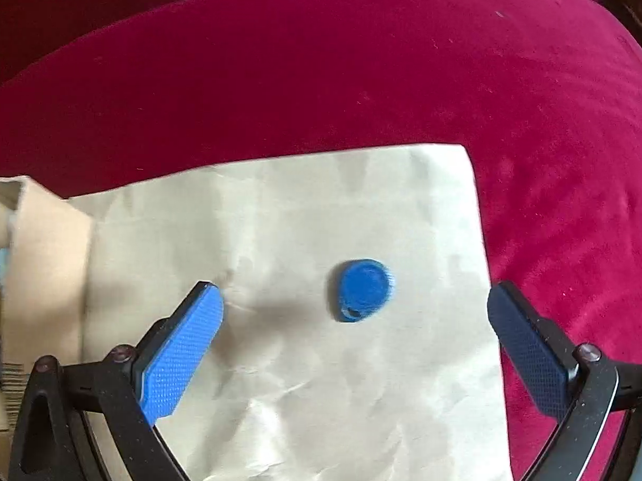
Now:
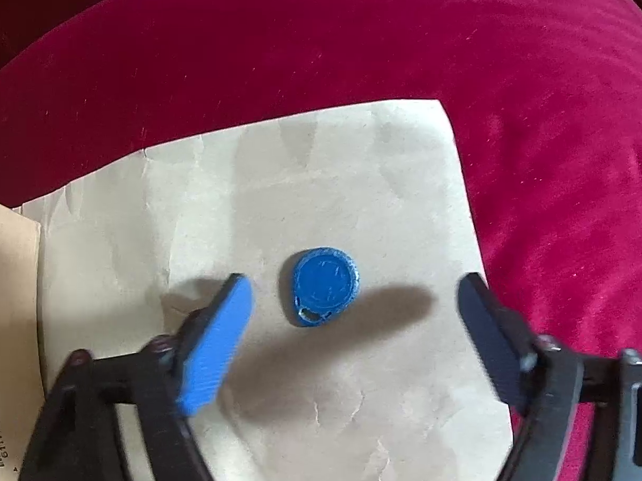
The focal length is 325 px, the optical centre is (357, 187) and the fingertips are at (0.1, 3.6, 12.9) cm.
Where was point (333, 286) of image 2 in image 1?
[372, 290]
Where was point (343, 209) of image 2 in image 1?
[384, 229]
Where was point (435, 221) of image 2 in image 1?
[456, 244]
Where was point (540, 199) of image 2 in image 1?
[540, 231]
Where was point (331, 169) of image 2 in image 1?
[375, 196]
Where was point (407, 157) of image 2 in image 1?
[436, 192]
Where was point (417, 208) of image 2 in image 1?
[442, 233]
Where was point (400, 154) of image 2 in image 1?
[431, 189]
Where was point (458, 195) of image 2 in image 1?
[474, 225]
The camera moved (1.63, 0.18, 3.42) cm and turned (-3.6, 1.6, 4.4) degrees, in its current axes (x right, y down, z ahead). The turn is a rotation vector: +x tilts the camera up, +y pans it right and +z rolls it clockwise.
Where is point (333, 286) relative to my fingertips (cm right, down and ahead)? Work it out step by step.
In image 1: (372, 290)
Lens distortion: small
With the camera's turn undone = (372, 290) rotated by (3.6, -1.6, -4.4) degrees = (370, 267)
Disparity in x = 370 - 333 = 37 px
Pixels from centre = 370 - 357 = 13 px
Depth = (focal length · move right - pixels from centre · move ahead) / disparity = (325 · 1.63 - 13 · 3.42) / 37 = (529.75 - 44.46) / 37 = 485.29 / 37 = 13.1 cm
Right of the camera = (x - centre x) · depth / focal length = (333 - 357) · 13.1 / 325 = -1.0 cm
Down from the camera = (y - centre y) · depth / focal length = (286 - 187) · 13.1 / 325 = 4.0 cm
Offset = (right, down, depth) - fingertips = (-1.0, 4.0, 13.1) - (0.1, 3.6, 12.9) = (-1.1, 0.4, 0.2) cm
Between the fingers? yes
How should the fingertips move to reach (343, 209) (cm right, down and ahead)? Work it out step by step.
In image 1: (384, 229)
Lens distortion: small
With the camera's turn undone = (384, 229) rotated by (3.6, -1.6, -4.4) degrees = (377, 207)
Disparity in x = 377 - 343 = 34 px
Pixels from centre = 377 - 357 = 20 px
Depth = (focal length · move right - pixels from centre · move ahead) / disparity = (325 · 1.63 - 20 · 3.42) / 34 = (529.75 - 68.4) / 34 = 461.35 / 34 = 13.6 cm
Right of the camera = (x - centre x) · depth / focal length = (343 - 357) · 13.6 / 325 = -0.6 cm
Down from the camera = (y - centre y) · depth / focal length = (209 - 187) · 13.6 / 325 = 0.9 cm
Offset = (right, down, depth) - fingertips = (-0.6, 0.9, 13.6) - (0.1, 3.6, 12.9) = (-0.7, -2.7, 0.7) cm
Between the fingers? no
